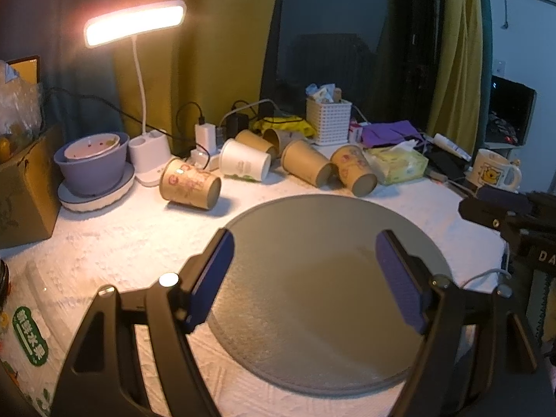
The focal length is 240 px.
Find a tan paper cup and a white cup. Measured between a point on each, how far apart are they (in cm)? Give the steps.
Tan paper cup: pixel (185, 183), depth ≈ 31.7 cm
White cup: pixel (241, 161), depth ≈ 41.3 cm
Offset in the image plane ≈ 7.2 cm
Depth offset = 41.3 - 31.7 = 9.6 cm
Straight-line distance = √(offset in the image plane² + depth offset²) = √(7.2² + 9.6²) = 12.0 cm
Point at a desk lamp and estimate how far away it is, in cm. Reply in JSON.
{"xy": [150, 154], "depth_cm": 39.8}
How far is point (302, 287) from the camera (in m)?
0.235
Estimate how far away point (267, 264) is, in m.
0.261
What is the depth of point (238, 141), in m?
0.477
